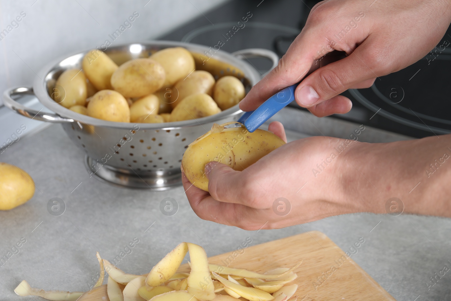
| the stainless steel bowl rim at pixel (96,121) depth value | 597 mm |
| depth at the colander base ring at pixel (134,177) | 685 mm |
| the blue vegetable peeler at pixel (268,109) observed depth | 518 mm |
